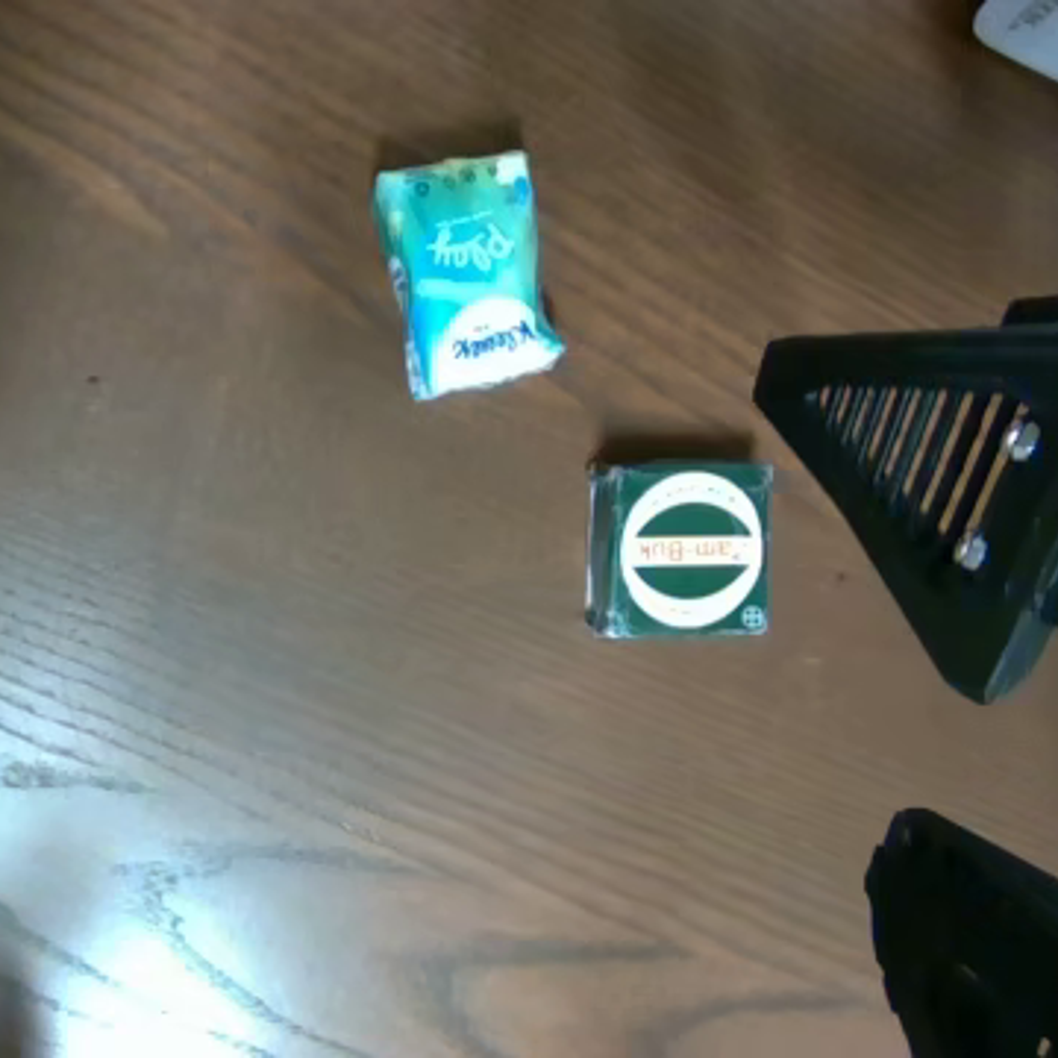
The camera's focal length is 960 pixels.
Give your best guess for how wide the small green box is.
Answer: 6.6 cm
